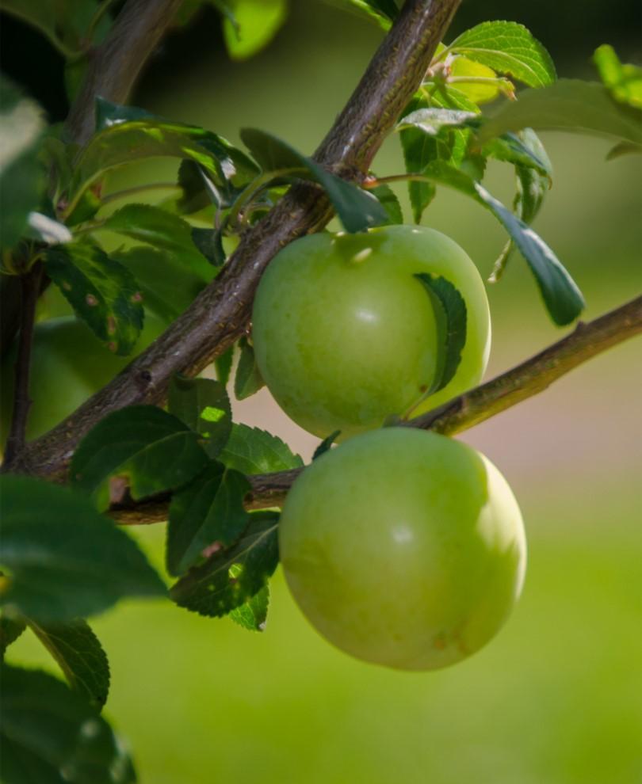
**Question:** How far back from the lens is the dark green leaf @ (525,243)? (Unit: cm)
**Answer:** 28.0

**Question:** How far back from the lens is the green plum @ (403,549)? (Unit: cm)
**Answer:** 26.0

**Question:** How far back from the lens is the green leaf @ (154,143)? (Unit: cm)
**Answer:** 32.1

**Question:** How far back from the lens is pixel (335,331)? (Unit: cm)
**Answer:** 29.8

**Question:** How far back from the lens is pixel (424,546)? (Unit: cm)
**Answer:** 26.1

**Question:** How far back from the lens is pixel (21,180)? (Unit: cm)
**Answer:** 23.5

